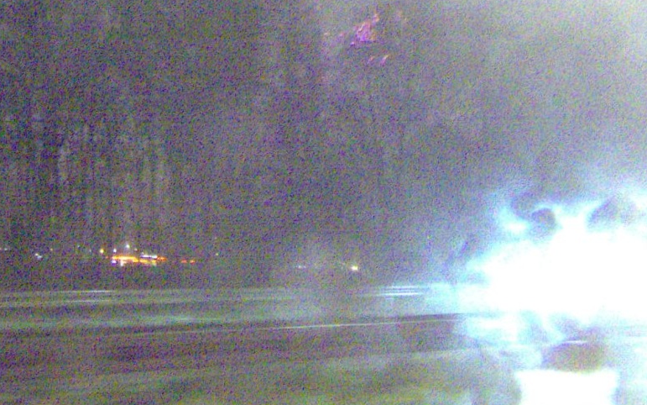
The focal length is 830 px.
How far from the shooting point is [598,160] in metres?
34.3

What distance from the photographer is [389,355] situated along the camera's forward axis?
8.83 meters

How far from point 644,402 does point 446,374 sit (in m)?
1.73

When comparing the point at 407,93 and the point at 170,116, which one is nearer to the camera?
the point at 170,116

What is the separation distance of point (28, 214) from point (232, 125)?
21.3 feet

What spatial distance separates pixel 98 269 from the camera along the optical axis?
22.1 m

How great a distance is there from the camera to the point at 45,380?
6243 millimetres

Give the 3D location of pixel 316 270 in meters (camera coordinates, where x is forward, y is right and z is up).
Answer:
(25.50, -0.26, -1.98)

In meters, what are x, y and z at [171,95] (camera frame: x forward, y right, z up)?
(25.17, -4.65, 3.17)

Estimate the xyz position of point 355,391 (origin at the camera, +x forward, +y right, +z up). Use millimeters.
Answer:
(7755, 275, -1673)

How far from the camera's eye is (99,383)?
7.10m

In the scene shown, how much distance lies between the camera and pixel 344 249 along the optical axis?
27.1 metres

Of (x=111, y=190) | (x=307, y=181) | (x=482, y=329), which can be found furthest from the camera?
(x=307, y=181)

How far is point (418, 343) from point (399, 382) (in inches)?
26.7

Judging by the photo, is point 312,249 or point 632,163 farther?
point 632,163

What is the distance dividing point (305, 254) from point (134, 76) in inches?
303

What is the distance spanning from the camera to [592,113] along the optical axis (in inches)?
1651

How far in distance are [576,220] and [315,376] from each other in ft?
123

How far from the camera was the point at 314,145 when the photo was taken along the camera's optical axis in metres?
34.8

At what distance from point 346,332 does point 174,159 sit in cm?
1787

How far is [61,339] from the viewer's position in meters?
6.07

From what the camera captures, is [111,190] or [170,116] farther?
[170,116]

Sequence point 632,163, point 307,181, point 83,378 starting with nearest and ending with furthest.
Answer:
point 83,378
point 307,181
point 632,163
